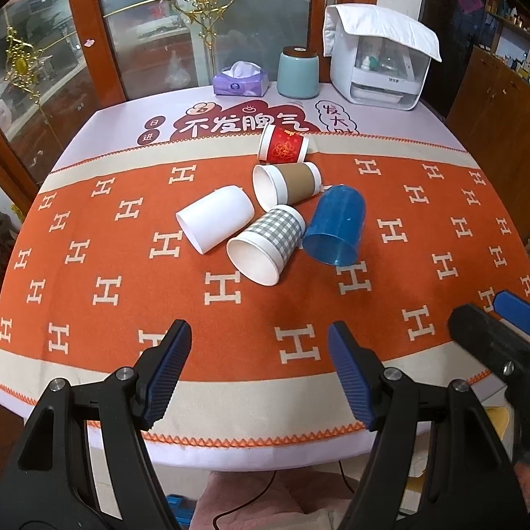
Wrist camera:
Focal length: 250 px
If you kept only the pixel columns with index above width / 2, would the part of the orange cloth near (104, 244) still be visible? no
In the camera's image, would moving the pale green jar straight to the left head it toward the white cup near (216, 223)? yes
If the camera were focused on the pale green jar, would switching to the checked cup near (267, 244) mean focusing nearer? yes
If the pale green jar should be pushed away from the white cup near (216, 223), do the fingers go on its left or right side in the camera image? left
